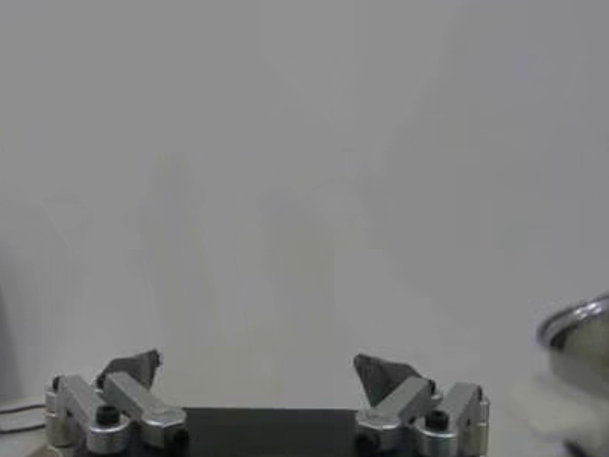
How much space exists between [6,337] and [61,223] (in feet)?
0.63

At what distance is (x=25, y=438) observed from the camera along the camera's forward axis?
1.553 ft

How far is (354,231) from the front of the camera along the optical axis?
64.8 cm

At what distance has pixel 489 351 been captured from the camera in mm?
627

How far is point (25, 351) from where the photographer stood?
686mm

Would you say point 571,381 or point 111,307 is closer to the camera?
point 571,381

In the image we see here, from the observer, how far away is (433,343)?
0.63 m

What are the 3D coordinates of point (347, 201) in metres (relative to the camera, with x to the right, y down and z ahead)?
(0.052, -0.034, 0.650)

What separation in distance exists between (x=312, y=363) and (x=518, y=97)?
410mm

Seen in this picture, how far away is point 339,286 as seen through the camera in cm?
64.7

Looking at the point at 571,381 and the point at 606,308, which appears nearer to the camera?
the point at 571,381

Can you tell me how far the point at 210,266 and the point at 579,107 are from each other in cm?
48.5

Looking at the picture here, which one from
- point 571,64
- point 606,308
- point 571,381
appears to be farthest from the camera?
point 571,64

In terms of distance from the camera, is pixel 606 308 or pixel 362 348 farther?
pixel 362 348

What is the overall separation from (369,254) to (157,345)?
312 mm

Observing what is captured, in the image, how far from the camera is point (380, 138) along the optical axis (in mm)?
649

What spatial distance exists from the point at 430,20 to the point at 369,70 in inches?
3.68

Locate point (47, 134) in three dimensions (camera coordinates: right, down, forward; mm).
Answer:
(-380, -140, 699)

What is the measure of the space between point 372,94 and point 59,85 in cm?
45.0

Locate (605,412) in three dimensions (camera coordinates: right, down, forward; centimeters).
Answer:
(16.6, 10.3, 29.8)

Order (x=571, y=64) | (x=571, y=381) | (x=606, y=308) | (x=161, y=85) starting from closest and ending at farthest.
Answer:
(x=571, y=381), (x=606, y=308), (x=571, y=64), (x=161, y=85)

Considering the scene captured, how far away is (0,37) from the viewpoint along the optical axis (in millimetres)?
716

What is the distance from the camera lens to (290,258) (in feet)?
2.15
